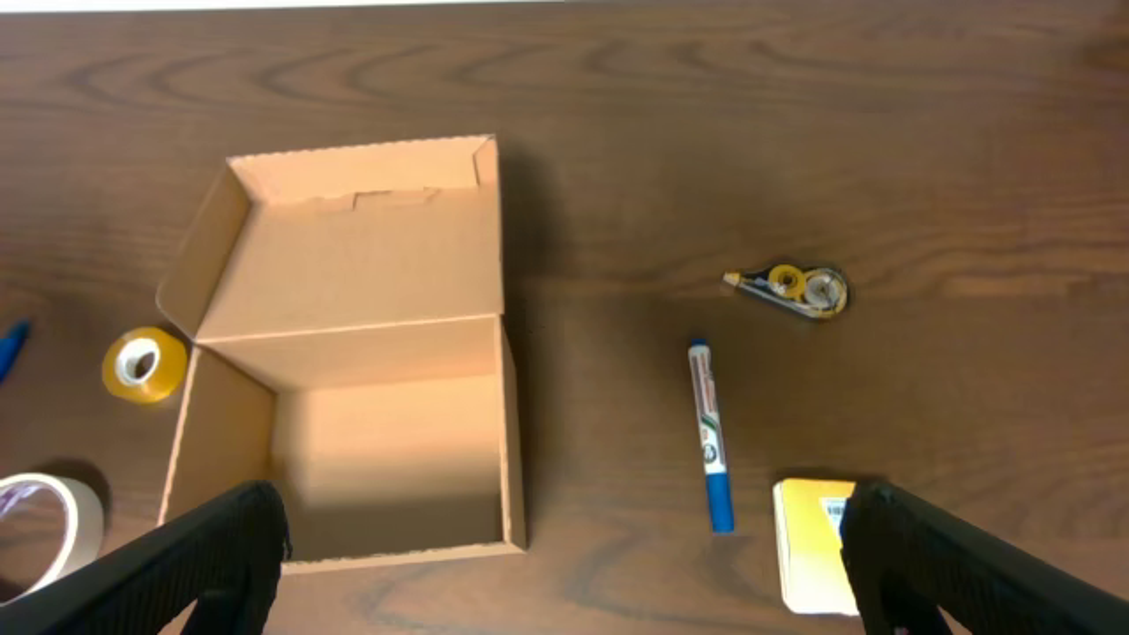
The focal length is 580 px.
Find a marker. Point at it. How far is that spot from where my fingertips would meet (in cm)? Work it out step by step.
Where the fingertips would meet: at (558, 525), depth: about 9.5 cm
Marker: at (699, 350), depth: about 42.7 cm
Ahead = object depth - fingertip depth = 42.7 - 9.5 = 33.2 cm
Right of the fingertips: about 10.5 cm
Down from the fingertips: about -0.8 cm
Straight-line distance = sqrt(ahead^2 + right^2 + down^2) = sqrt(33.2^2 + 10.5^2 + (-0.8)^2) = 34.8 cm
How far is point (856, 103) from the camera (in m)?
0.537
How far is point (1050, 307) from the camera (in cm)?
44.9
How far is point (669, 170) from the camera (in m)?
0.512
